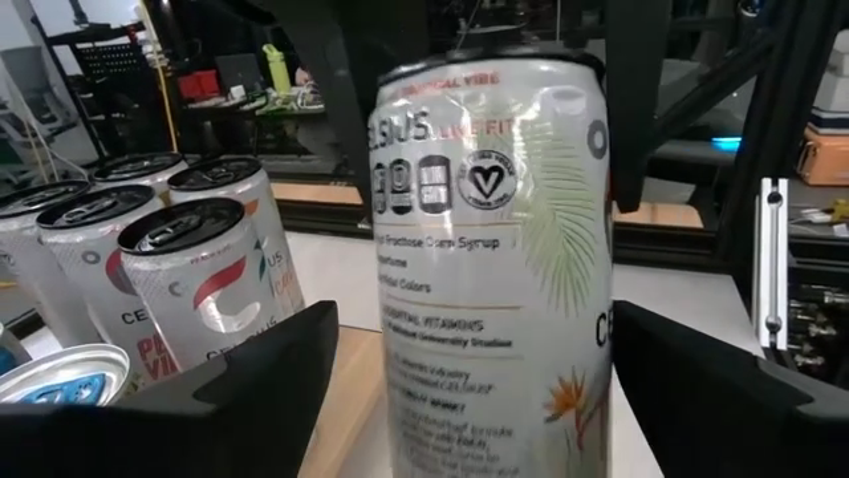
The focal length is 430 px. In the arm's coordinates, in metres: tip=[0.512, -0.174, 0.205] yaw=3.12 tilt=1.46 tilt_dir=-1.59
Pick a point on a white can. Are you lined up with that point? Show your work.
White can: pixel (193, 260)
Spot straight below the gripper: (468, 318)
Gap right in the image ≈ -0.109 m
Gap up in the image ≈ 0.068 m
Image right, in the arm's axes = (cos(yaw), sin(yaw)) = (cos(3.12), sin(3.12)) = (-1.000, 0.022)
Image up, in the arm's axes = (-sin(yaw), cos(yaw)) = (-0.022, -1.000)
Move = gap right × image right + gap up × image up = -0.109 × (-1.000, 0.022) + 0.068 × (-0.022, -1.000) = (0.108, -0.070) m
New position = tip + move = (0.512, -0.174) + (0.108, -0.070) = (0.620, -0.244) m
Distance to move = √(0.108² + (-0.070)²) = 0.129 m
Lined up (within 0.02 m)? 0.129 ≥ 0.02, so no
